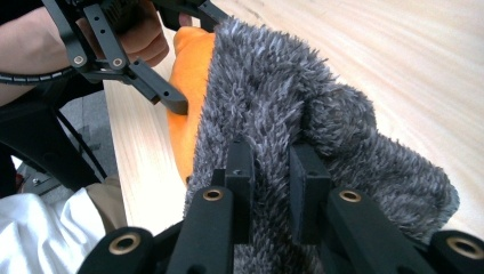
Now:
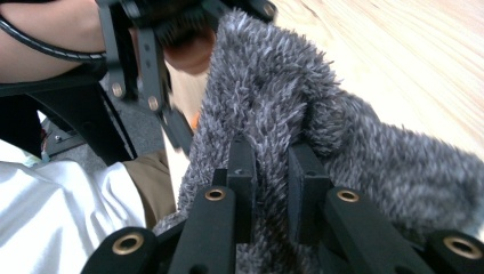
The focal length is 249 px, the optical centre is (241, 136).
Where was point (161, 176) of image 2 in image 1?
hidden
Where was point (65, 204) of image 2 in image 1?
[15, 237]
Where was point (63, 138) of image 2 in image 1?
[41, 181]
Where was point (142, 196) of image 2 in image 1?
[103, 217]
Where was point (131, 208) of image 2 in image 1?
[92, 231]
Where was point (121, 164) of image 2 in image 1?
[83, 189]
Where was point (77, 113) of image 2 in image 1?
[33, 144]
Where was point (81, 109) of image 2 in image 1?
[37, 138]
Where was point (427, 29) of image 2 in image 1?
[359, 13]
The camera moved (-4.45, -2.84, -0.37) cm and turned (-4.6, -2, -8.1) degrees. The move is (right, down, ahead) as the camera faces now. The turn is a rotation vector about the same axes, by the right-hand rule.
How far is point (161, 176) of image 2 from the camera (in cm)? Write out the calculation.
In image 1: hidden, so can't triangulate
Depth ≈ 37.5 cm
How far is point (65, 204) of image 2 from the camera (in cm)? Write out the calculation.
In image 1: (15, 237)
Lens distortion: small
With the camera's turn undone = (15, 237) rotated by (4.6, 2, 8.1) degrees = (25, 182)
Disparity in x = 25 − 65 = -40 px
Pixels from centre = 25 − 241 = -216 px
Depth = (focal length × move right − pixels from centre × move ahead) / disparity = (249 × (-4.45) − (-216) × (-0.37)) / (-40) = (-1108.05 − 79.92) / (-40) = -1187.97 / (-40) = 29.7 cm
